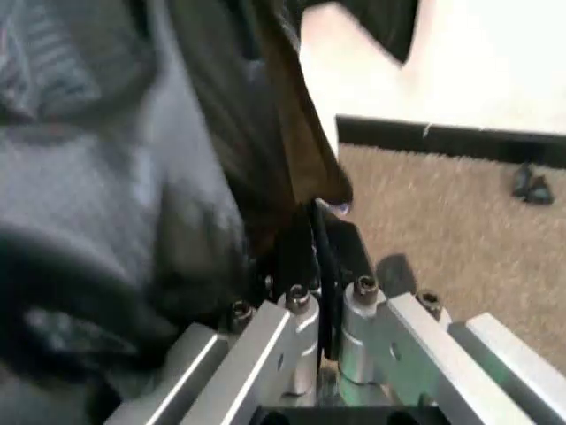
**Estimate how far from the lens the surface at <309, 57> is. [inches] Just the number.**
18.0

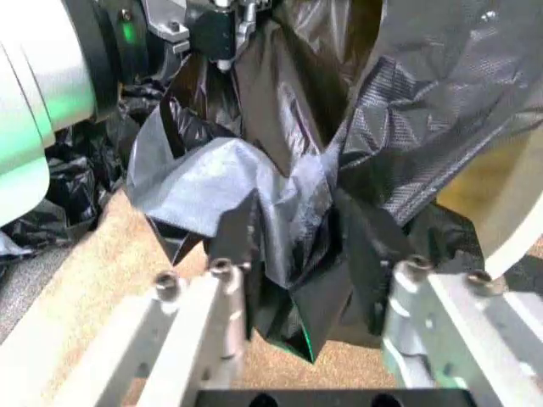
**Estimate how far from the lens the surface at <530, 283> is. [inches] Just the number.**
16.1

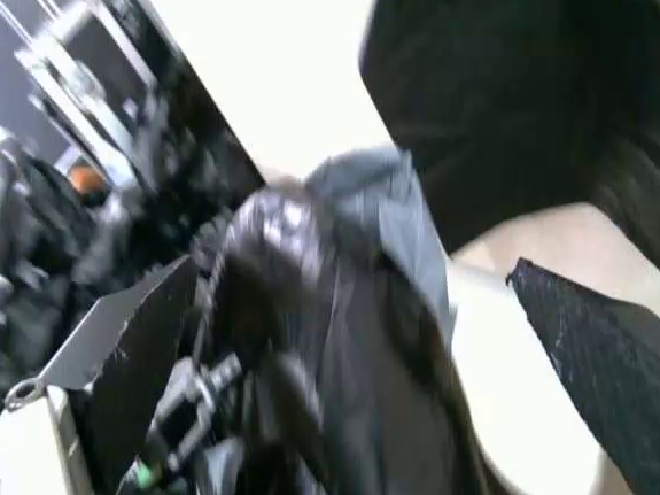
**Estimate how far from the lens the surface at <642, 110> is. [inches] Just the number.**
11.4

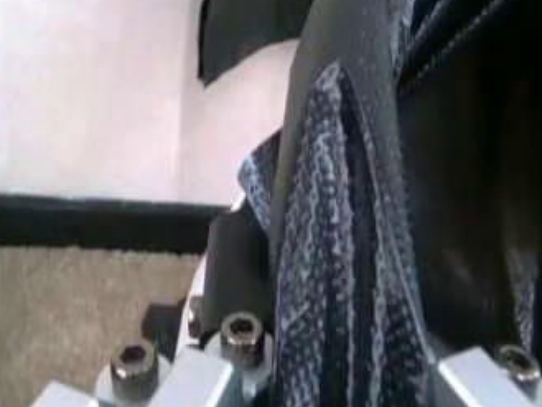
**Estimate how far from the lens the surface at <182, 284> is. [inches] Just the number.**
21.8

